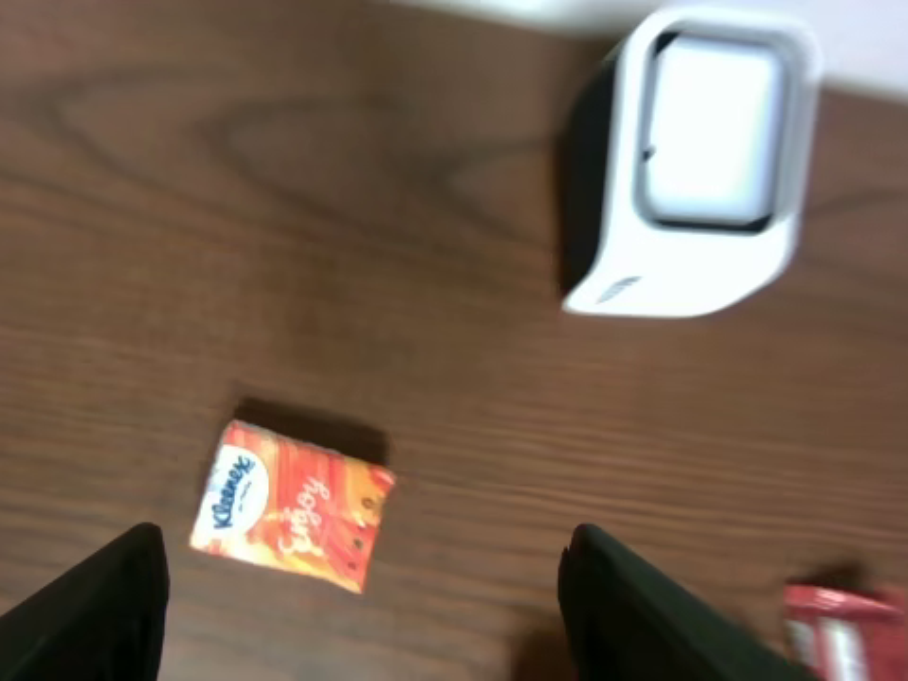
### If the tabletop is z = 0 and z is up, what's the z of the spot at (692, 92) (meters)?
0.083 m

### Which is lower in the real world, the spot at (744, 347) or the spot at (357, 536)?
the spot at (744, 347)

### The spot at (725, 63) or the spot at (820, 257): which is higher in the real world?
the spot at (725, 63)

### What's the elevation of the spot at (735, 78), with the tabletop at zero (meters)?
0.086 m

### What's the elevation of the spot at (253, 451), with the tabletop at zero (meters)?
0.027 m

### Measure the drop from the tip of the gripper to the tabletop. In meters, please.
0.192 m

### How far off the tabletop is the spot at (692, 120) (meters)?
0.079 m

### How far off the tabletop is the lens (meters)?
0.291 m

